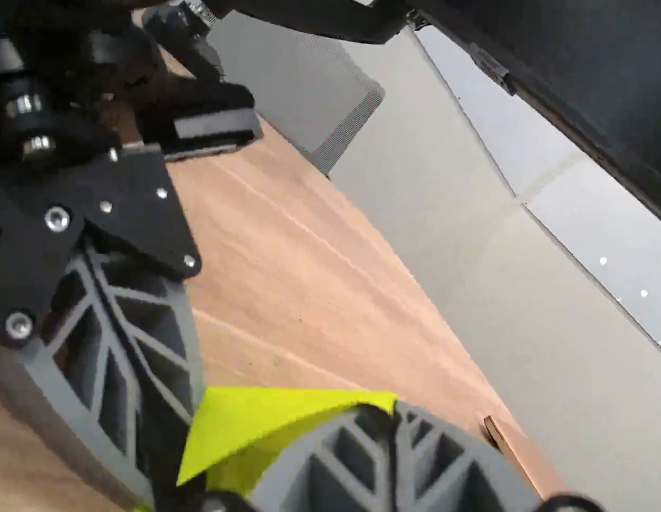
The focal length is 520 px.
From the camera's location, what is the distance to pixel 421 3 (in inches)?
17.23

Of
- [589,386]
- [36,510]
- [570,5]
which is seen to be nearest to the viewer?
[36,510]

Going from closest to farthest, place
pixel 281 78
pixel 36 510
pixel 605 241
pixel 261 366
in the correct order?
pixel 36 510 → pixel 261 366 → pixel 281 78 → pixel 605 241

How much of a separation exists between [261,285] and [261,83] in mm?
972

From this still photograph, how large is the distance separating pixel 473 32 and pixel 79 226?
36.9 centimetres

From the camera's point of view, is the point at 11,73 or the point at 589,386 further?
the point at 589,386

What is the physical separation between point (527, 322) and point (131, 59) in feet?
9.144

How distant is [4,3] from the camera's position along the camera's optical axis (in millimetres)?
83

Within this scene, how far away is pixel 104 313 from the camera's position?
11.9 centimetres

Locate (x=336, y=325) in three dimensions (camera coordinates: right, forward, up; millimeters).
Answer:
(3, 363, -48)

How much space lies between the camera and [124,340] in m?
0.121

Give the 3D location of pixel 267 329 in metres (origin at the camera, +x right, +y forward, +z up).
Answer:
(-0.034, 0.271, -0.038)

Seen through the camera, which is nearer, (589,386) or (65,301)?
(65,301)

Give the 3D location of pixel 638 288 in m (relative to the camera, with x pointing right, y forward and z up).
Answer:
(1.539, 2.384, -0.156)

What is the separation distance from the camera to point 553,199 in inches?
114.40

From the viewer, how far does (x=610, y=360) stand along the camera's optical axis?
2.304 metres

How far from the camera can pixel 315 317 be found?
13.40 inches

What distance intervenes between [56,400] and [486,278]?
2.964 m

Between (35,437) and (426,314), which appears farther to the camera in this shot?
(426,314)

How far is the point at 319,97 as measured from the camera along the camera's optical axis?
4.003ft

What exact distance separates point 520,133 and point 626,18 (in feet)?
8.724

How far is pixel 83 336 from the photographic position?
120 mm

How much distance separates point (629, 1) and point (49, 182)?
1.227 ft
